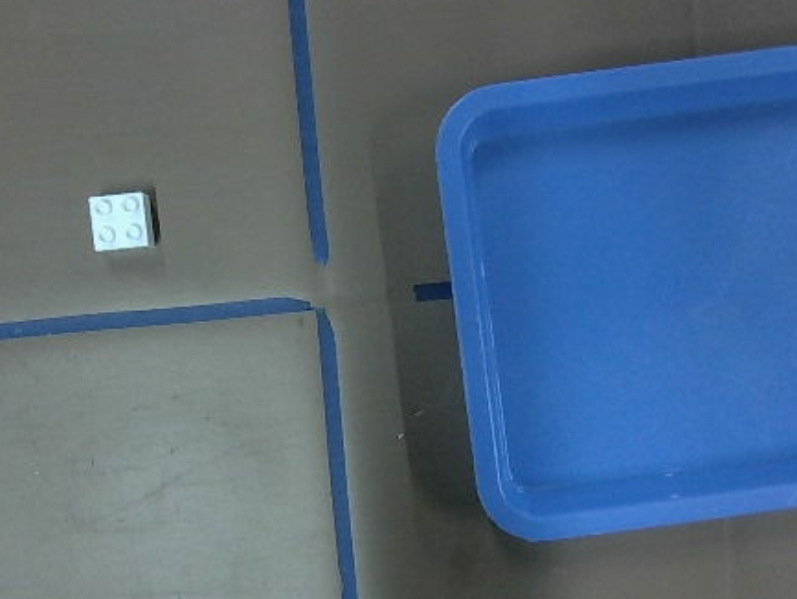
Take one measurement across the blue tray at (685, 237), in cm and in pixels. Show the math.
True span ≈ 26.2 cm
Opposite edges: (674, 63), (729, 515)
Span in the image = √((729 - 674)² + (515 - 63)²) = 455 px
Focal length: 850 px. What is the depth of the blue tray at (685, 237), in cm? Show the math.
Depth = focal length × true span / span in the image = 850 × 26.2 / 455 = 48.9 cm
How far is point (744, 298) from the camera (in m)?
0.519
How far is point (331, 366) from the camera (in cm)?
52.1
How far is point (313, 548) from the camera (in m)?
0.526
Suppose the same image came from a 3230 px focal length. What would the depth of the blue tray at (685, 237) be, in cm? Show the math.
Depth = focal length × true span / span in the image = 3230 × 26.2 / 455 = 186.0 cm
